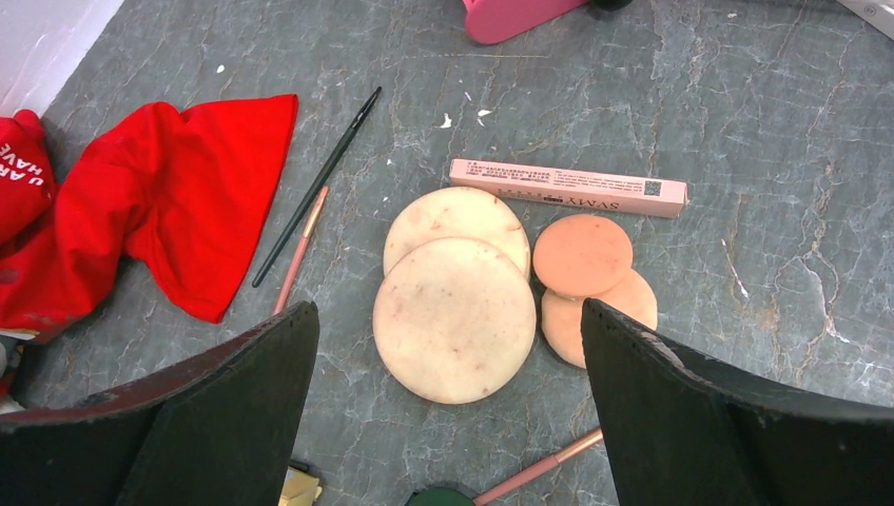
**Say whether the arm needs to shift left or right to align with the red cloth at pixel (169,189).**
Looks like left.

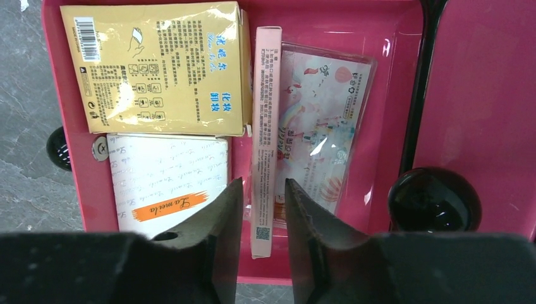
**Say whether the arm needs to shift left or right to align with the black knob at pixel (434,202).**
Looks like right.

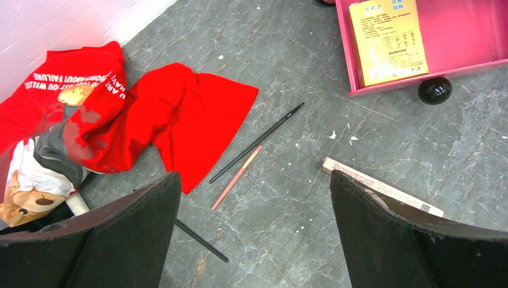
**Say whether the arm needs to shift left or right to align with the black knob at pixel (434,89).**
Looks like right.

